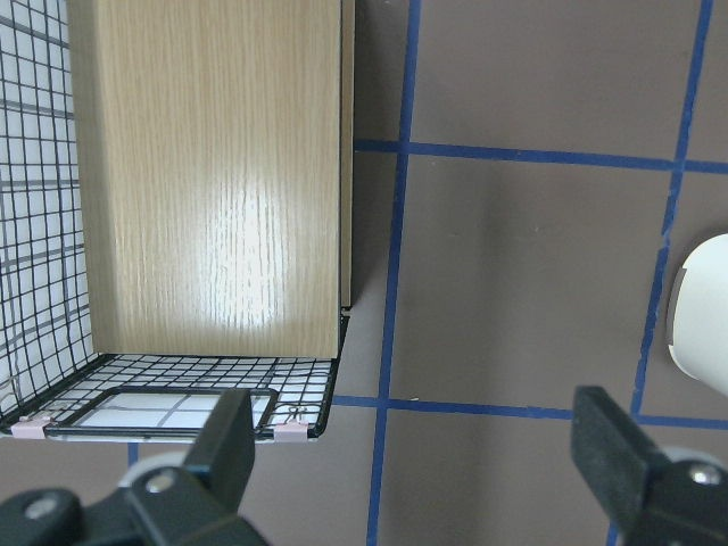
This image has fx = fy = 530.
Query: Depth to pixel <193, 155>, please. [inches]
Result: Approximately 15.1 inches.
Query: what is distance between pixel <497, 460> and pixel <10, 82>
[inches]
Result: Approximately 19.7 inches.
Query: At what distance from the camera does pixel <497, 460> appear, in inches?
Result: 19.7 inches.
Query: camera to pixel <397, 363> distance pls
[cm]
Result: I'd estimate 48.8 centimetres.
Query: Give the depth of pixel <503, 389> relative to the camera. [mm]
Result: About 491 millimetres.
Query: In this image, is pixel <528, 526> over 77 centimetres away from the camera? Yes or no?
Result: no
